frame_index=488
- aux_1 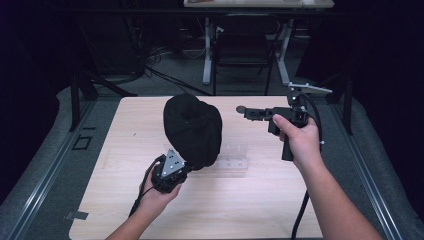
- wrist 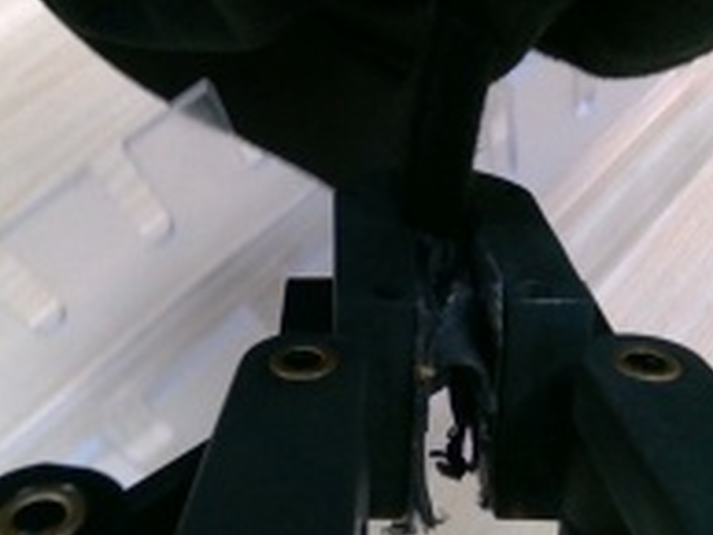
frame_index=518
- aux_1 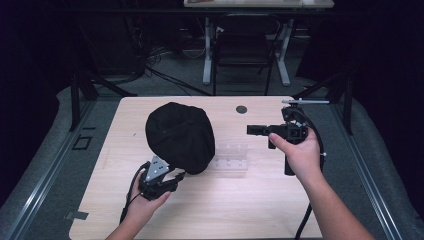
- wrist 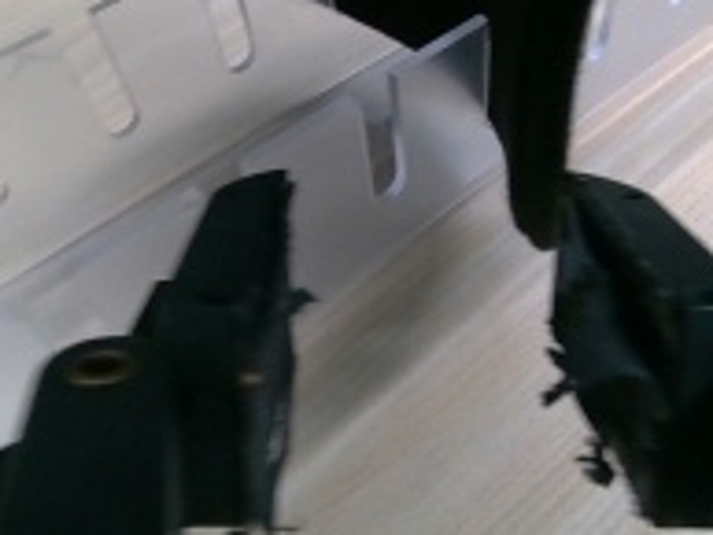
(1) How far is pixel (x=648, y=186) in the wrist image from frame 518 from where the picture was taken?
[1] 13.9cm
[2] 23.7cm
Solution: 2
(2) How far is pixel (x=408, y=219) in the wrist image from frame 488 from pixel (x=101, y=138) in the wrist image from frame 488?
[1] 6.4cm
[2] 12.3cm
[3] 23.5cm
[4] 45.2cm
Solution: 3
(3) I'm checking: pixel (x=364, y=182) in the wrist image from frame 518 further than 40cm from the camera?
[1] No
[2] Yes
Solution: 1
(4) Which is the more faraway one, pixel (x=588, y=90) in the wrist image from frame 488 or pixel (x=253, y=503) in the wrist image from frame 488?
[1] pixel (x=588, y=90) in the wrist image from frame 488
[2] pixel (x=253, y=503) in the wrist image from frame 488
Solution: 1
